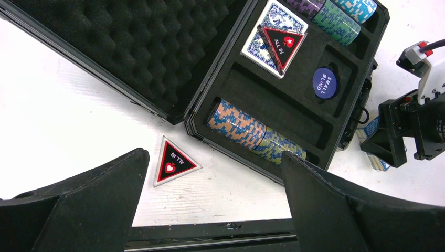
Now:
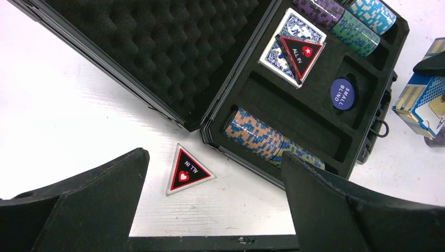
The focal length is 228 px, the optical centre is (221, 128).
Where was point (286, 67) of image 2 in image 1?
[268, 58]
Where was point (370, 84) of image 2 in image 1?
[351, 73]
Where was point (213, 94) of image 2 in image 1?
[196, 87]
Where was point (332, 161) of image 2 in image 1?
[313, 149]
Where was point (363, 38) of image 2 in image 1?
[344, 27]
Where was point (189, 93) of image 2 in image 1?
[172, 86]
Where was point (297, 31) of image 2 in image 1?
[279, 21]
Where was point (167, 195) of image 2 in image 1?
[154, 186]
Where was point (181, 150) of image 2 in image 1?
[166, 142]
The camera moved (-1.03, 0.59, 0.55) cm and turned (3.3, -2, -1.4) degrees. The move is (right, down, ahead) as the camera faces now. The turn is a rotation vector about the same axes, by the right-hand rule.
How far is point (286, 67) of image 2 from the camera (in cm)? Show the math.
Same point in image 1: (268, 58)
Lens distortion: small
With the camera's turn undone = (268, 58) rotated by (-3.3, 2, 1.4) degrees = (277, 73)
Shift in x = 277 - 286 = -9 px, too small to triangulate
Depth by eye ≈ 29.2 cm
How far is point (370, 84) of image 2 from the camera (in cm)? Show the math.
Same point in image 1: (351, 73)
Lens distortion: small
With the camera's turn undone = (351, 73) rotated by (-3.3, 2, 1.4) degrees = (361, 89)
Shift in x = 361 - 370 = -9 px, too small to triangulate
Depth by eye ≈ 34.3 cm
